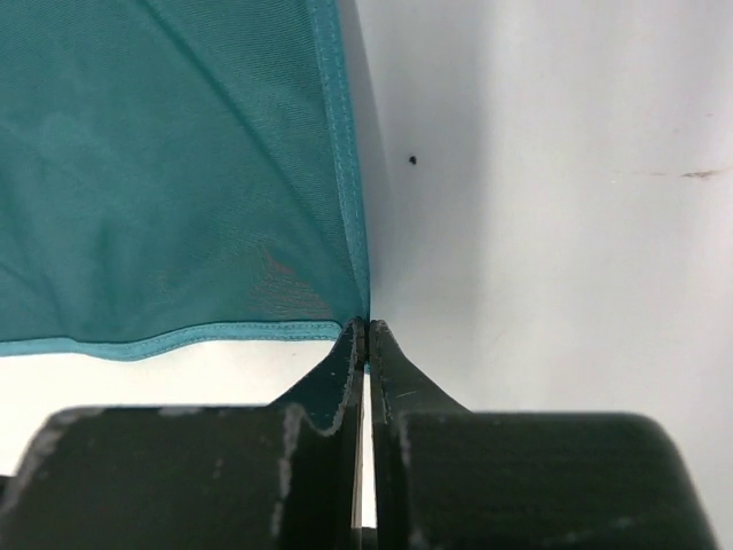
sensor-to-hem at (344,207) distance	14.7 cm
distance from camera to the spot at (656,329)	14.3 cm
depth excess of the spot at (238,217) over the spot at (449,439)	13.0 cm
est. distance the hem at (344,207) to the spot at (314,303)	4.0 cm
distance from camera to the spot at (314,303)	16.7 cm
